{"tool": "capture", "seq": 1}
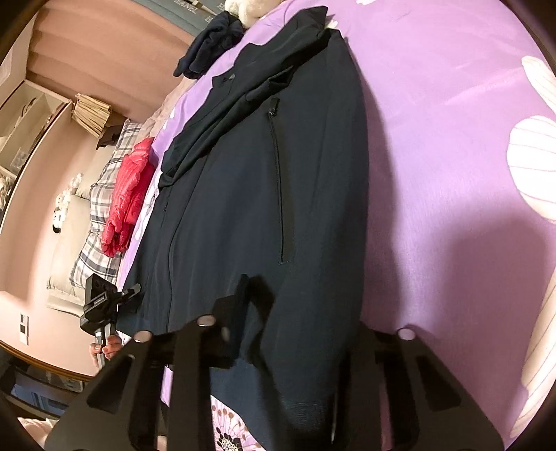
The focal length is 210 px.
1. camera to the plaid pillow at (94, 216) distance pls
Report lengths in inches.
35.3 inches
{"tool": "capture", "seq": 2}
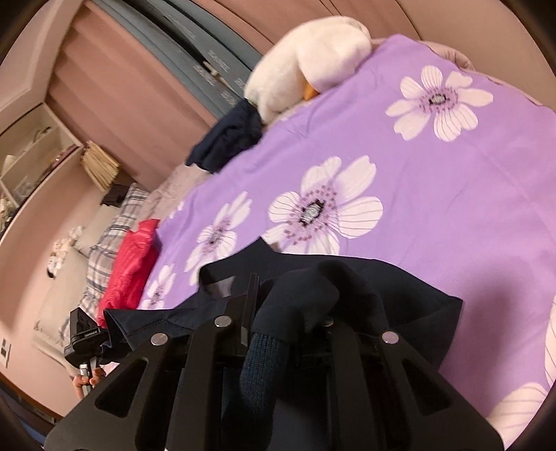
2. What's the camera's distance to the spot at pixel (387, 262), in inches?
7.7 inches
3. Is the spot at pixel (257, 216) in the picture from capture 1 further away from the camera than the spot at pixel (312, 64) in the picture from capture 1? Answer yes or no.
no
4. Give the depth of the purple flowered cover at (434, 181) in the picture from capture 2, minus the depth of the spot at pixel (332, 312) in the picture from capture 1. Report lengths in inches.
5.1 inches
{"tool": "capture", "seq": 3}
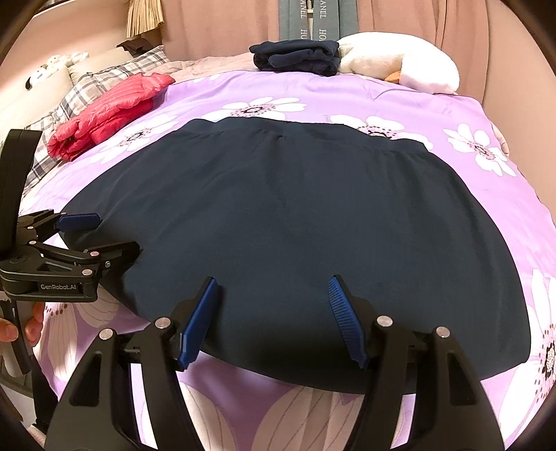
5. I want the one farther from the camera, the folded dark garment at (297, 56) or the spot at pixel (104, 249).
the folded dark garment at (297, 56)
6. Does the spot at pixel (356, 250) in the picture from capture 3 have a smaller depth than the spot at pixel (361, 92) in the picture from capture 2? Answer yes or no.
yes
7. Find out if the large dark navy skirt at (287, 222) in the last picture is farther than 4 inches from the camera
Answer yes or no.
yes
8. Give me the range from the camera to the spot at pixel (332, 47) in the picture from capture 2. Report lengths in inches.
15.9 inches
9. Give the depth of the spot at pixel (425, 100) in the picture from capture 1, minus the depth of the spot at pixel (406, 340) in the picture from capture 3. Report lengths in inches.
1.6 inches
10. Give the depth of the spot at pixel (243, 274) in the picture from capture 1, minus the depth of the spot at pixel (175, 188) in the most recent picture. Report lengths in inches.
-2.8 inches
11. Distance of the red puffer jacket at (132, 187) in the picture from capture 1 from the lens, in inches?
29.9 inches
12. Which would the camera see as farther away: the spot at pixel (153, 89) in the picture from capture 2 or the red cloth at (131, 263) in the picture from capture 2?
the spot at pixel (153, 89) in the picture from capture 2
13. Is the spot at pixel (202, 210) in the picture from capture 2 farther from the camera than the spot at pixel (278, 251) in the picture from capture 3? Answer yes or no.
yes
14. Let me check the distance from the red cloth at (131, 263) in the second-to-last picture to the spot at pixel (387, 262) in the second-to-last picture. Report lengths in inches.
35.8 inches
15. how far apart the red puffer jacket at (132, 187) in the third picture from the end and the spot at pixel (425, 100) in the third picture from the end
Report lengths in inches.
38.5 inches
